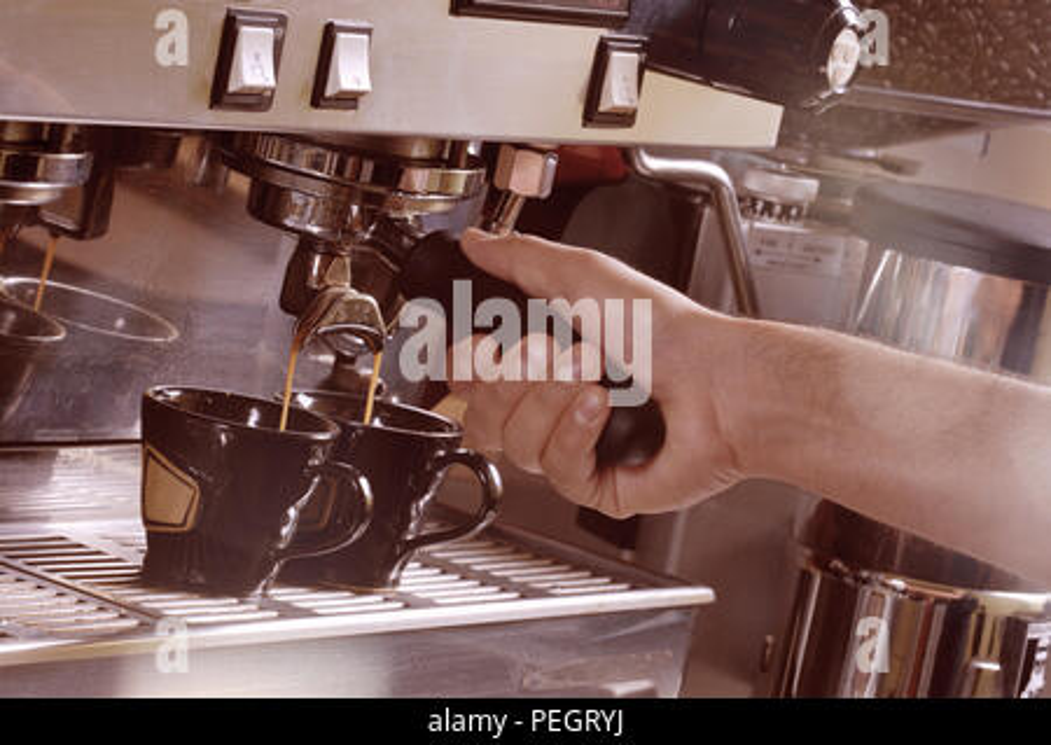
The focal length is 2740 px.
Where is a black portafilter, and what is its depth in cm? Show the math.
Position in the image: (437, 286)
Edges: (414, 246), (657, 451)
Span in the image = √((657 − 414)² + (451 − 246)²) = 318 px
Physical span ≈ 11.5 cm
Depth = focal length × physical span ÷ span in the image = 2740 × 11.5 ÷ 318 = 99.1 cm
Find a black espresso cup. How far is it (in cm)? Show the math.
Position in the image: (237, 489)
Edges: (143, 477), (372, 507)
Span in the image = √((372 − 143)² + (507 − 477)²) = 231 px
Physical span ≈ 8.3 cm
Depth = focal length × physical span ÷ span in the image = 2740 × 8.3 ÷ 231 = 98.5 cm
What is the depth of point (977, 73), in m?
1.190
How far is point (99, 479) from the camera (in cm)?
107.6
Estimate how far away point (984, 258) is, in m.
1.238
